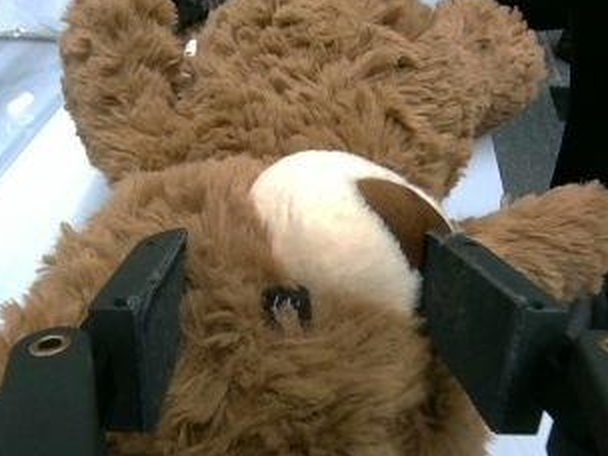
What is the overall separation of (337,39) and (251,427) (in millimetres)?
158

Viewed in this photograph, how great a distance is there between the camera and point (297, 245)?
0.334 ft

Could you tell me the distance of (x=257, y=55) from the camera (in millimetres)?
187

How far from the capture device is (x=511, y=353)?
2.86 inches

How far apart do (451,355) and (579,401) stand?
28 mm

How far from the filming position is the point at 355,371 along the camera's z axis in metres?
0.093

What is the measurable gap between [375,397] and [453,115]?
0.127m

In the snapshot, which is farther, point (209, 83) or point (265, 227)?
point (209, 83)

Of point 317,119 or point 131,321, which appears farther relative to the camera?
point 317,119

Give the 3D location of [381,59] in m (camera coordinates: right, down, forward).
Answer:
(0.031, -0.070, 0.184)

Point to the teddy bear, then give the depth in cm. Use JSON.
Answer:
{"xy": [313, 121], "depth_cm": 17.2}

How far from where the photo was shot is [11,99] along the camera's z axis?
0.316m

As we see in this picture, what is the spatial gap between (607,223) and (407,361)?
112mm

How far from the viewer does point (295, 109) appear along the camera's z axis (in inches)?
6.78

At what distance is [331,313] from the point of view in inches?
3.86

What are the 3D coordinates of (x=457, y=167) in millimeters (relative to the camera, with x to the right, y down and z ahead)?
(62, -25, 185)

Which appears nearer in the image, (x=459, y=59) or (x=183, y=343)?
(x=183, y=343)

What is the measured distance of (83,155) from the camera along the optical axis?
27.5cm
